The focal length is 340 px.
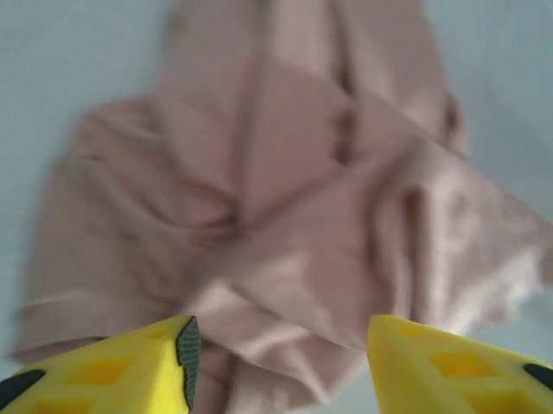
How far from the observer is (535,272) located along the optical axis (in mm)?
252

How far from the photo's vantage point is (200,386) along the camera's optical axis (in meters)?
0.193

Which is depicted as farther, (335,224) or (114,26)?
(114,26)

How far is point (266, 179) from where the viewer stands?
0.193 meters

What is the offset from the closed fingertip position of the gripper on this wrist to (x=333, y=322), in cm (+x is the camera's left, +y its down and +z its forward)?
(-3.0, 2.9, 9.5)

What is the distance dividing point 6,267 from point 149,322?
3.50 inches

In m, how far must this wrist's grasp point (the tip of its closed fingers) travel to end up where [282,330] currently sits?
0.095

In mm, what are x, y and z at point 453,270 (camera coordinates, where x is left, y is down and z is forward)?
(-108, 39, 207)

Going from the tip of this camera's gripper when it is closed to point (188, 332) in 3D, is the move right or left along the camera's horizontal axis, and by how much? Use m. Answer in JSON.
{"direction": "left", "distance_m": 0.024}

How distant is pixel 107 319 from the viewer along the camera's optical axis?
0.178m

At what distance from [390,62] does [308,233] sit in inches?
5.33

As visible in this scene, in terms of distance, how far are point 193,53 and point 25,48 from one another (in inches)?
4.50

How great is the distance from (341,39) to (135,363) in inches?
8.59

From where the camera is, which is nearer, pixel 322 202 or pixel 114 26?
pixel 322 202

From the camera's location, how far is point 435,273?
195mm

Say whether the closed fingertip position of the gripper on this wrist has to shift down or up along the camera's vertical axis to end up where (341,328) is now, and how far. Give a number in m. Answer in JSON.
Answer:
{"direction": "down", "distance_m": 0.033}

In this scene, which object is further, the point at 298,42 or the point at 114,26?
the point at 114,26

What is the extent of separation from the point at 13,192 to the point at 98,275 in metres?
0.076

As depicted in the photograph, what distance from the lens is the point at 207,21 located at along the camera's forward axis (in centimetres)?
20.4

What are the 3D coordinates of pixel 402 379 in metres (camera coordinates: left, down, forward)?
(-0.026, 0.036, 0.070)

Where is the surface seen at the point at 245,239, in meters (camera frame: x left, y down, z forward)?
(0.017, 0.018, 0.185)

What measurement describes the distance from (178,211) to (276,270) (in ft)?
0.218

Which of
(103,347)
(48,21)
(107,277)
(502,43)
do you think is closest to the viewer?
(103,347)

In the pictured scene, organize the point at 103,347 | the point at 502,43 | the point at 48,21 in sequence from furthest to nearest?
the point at 502,43 → the point at 48,21 → the point at 103,347

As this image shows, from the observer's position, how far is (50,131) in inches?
8.32

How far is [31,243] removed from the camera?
0.631 ft

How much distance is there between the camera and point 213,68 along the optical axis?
19.0cm
